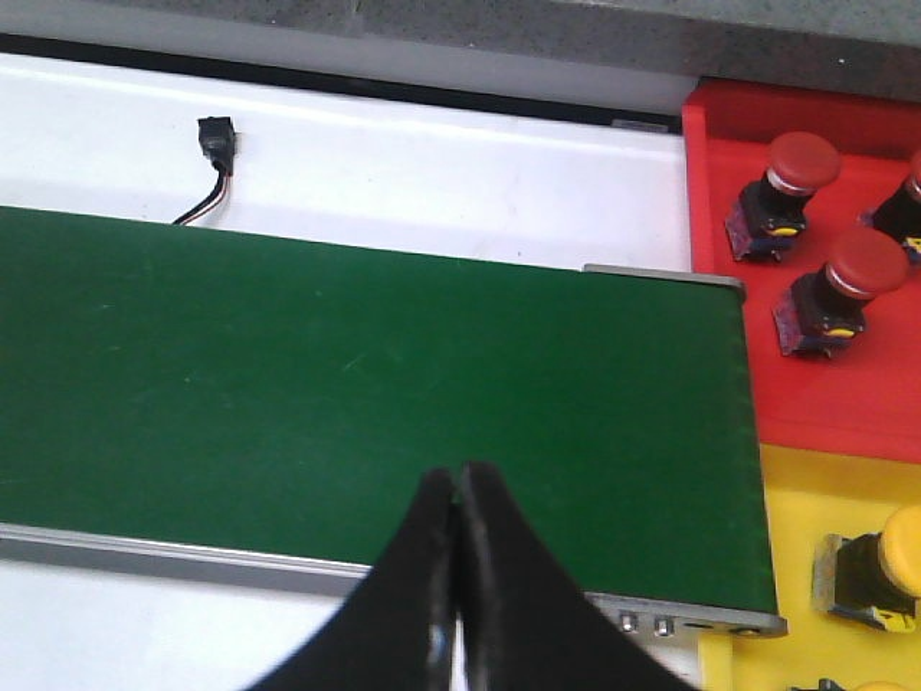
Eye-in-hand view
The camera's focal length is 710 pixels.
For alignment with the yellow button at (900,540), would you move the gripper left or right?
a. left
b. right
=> b. right
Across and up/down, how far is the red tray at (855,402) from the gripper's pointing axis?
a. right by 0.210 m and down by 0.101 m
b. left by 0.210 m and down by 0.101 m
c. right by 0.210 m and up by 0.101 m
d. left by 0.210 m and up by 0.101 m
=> a. right by 0.210 m and down by 0.101 m
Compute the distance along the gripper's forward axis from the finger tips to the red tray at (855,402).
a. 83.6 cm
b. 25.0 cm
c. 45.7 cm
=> b. 25.0 cm
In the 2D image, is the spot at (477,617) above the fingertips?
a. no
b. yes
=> a. no
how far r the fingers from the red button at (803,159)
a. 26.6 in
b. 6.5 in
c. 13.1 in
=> c. 13.1 in
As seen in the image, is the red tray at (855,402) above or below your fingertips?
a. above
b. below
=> a. above
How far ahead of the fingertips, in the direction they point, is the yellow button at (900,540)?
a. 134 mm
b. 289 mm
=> a. 134 mm
